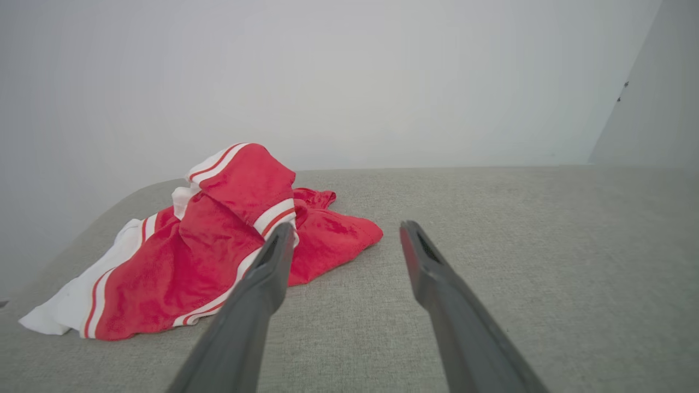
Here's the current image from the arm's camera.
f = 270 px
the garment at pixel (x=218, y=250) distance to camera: 10 inches.
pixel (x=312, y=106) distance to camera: 22 inches.
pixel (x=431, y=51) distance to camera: 20 inches.
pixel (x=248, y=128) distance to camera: 22 inches.
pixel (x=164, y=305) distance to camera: 9 inches.
